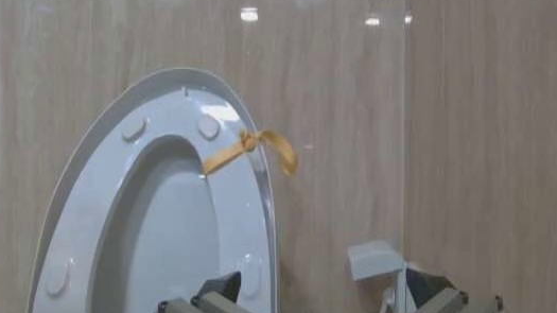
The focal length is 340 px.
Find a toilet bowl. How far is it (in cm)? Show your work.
Position in the image: (140, 228)
Edge pixels: (38, 247), (275, 247)
Apparent size = 275 - 38 = 237 px
Real size ≈ 38.2 cm
Distance from the camera = focal length · real size / apparent size = 340 · 38.2 / 237 = 54.8 cm
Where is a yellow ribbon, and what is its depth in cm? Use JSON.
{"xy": [248, 143], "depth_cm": 57.1}
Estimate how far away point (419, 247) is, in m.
0.71
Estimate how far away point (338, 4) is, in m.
0.87
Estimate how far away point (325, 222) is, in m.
0.83
